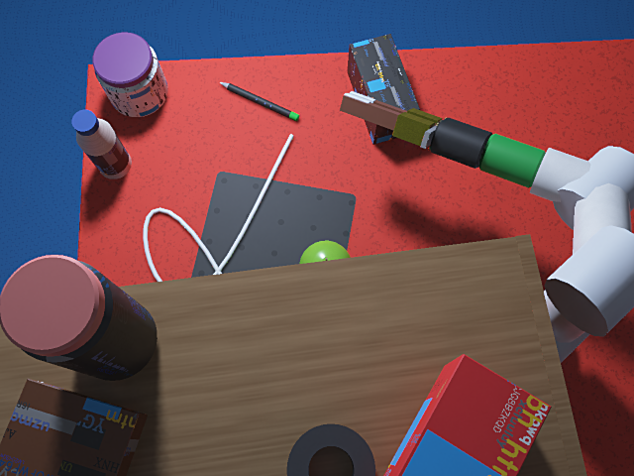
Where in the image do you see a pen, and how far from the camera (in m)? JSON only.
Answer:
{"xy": [261, 101], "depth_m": 0.973}

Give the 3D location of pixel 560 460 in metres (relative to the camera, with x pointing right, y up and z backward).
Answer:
(0.177, -0.162, -0.485)

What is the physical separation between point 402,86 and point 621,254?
1.374 ft

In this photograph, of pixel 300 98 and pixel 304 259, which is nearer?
pixel 304 259

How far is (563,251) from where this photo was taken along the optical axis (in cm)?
91.6

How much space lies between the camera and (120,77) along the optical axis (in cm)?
88.8

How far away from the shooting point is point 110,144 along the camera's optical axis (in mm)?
867

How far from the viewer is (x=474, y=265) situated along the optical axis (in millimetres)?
529

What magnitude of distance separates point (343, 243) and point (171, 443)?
47.5 cm

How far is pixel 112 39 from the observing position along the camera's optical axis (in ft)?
2.971

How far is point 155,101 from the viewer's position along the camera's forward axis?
0.953 meters

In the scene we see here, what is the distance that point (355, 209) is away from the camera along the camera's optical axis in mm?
934

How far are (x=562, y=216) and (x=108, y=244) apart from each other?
1.934ft

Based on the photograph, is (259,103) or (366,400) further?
(259,103)

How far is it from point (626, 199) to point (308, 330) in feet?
1.254

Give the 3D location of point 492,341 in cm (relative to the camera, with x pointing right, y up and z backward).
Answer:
(13.5, -7.9, -51.1)

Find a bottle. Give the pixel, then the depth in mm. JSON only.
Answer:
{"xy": [101, 145], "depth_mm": 856}

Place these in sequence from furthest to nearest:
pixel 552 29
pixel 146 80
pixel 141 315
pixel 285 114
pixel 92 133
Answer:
pixel 552 29
pixel 285 114
pixel 146 80
pixel 92 133
pixel 141 315

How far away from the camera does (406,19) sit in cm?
205.9
